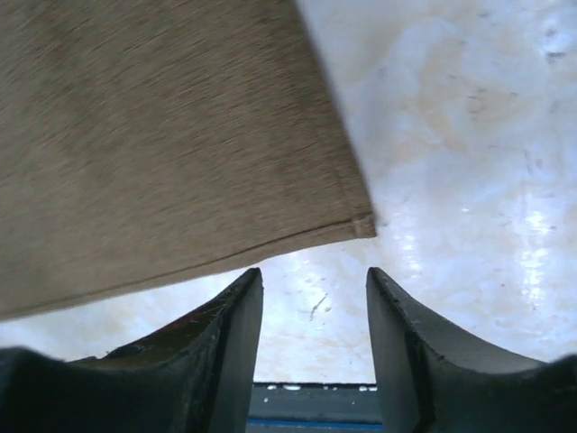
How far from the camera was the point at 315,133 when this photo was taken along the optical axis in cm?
15.8

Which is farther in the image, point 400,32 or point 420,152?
point 420,152

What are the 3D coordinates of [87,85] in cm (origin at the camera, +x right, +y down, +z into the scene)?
(-8.3, -5.4, 16.9)

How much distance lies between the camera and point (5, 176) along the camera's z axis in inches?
8.60

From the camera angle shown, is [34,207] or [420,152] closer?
[420,152]

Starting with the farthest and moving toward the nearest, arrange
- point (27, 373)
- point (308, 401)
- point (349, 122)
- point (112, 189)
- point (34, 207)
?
point (308, 401) > point (34, 207) > point (112, 189) > point (349, 122) > point (27, 373)

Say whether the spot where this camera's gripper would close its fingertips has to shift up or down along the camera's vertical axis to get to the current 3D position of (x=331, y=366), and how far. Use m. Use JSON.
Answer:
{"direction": "down", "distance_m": 0.088}

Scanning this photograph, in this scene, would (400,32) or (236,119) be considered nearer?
(400,32)

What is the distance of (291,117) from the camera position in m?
0.155

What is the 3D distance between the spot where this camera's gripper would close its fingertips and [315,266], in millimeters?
64

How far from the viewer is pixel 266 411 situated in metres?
0.352

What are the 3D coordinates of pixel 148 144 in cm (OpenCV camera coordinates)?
(-6.3, -3.2, 18.2)

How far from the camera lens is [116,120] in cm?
17.7

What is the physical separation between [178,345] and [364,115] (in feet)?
0.353

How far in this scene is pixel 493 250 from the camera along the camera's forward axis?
0.579 feet

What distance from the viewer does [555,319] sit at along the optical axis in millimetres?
198

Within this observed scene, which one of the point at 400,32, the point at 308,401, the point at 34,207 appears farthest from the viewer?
the point at 308,401

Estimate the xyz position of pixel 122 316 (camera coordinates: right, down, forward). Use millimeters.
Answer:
(-121, 73, 296)

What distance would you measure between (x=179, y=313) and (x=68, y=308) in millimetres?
94

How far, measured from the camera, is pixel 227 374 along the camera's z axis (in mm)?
85

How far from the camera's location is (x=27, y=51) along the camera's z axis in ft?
0.540

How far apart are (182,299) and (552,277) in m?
0.217

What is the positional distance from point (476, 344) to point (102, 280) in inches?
9.96

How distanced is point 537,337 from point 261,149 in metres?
0.189

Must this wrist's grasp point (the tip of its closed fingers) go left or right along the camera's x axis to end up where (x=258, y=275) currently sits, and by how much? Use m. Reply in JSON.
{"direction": "left", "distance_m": 0.020}

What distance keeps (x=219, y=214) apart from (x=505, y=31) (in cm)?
14.5

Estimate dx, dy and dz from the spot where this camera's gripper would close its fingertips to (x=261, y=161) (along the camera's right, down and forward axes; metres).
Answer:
(-0.022, -0.045, 0.025)
